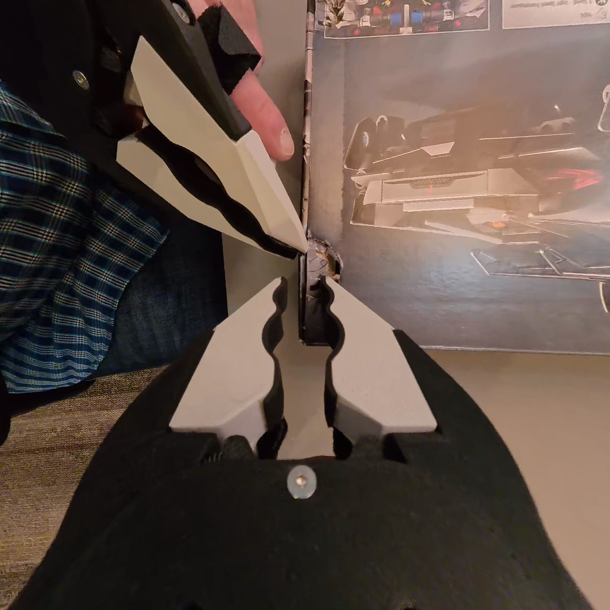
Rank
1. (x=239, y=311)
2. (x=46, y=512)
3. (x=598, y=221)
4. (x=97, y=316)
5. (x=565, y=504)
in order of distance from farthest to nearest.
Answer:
(x=46, y=512) → (x=97, y=316) → (x=565, y=504) → (x=598, y=221) → (x=239, y=311)

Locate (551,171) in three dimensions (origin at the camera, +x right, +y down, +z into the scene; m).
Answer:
(0.141, -0.076, 0.146)

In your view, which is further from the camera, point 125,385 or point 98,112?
point 125,385

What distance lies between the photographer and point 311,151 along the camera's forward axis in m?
0.156

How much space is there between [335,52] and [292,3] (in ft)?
0.512

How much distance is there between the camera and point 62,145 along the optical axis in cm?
19.8

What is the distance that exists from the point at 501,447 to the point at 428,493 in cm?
2.5

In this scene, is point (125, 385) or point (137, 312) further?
point (125, 385)

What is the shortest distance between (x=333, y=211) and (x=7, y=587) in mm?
1671

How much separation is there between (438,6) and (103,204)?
29.6cm

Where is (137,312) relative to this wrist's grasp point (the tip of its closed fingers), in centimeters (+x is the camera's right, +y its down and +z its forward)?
(-16.1, 2.2, 9.3)

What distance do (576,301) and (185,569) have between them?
0.643 feet

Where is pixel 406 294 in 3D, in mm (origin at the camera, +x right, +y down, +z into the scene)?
(58, -6, 146)

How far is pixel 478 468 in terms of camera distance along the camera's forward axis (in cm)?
5.5

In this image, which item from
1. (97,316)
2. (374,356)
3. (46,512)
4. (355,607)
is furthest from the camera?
(46,512)

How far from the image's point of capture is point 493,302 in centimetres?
14.2

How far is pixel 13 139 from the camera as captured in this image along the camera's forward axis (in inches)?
6.92

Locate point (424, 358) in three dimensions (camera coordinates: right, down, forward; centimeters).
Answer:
(3.8, 1.7, 8.3)

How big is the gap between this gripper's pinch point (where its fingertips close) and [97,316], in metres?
0.216

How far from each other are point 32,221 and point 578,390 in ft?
1.407

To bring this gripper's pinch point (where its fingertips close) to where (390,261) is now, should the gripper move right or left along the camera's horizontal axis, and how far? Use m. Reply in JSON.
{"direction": "right", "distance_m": 0.049}

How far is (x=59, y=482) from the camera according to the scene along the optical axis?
918 mm

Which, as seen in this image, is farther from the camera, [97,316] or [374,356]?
[97,316]

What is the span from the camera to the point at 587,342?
0.134 m

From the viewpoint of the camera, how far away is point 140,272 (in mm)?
244

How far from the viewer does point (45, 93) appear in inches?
4.22

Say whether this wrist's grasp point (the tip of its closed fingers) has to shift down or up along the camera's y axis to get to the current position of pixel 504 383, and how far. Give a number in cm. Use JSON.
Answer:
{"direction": "down", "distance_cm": 7.6}
